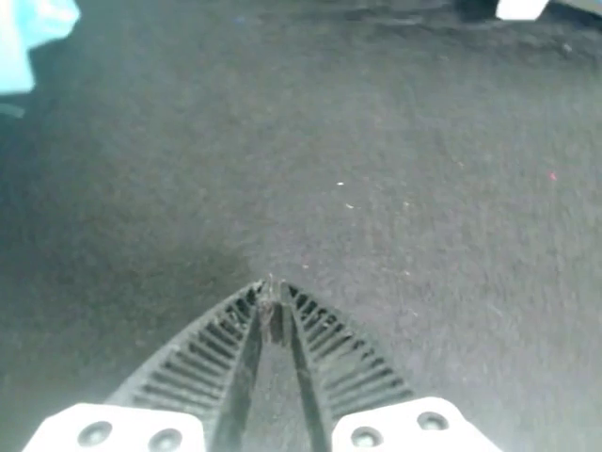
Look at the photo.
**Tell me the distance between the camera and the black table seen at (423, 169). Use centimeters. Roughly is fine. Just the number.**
17

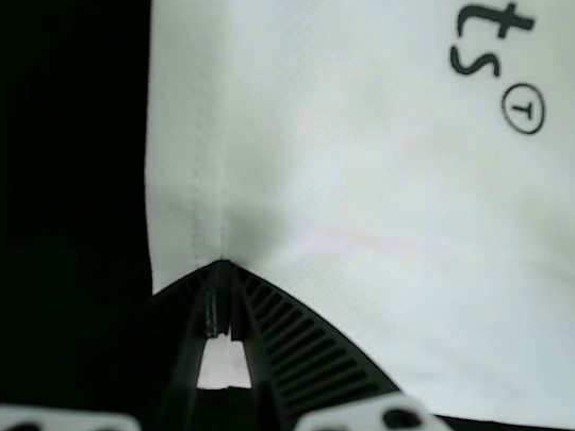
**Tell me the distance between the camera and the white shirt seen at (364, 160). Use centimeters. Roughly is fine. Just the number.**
14

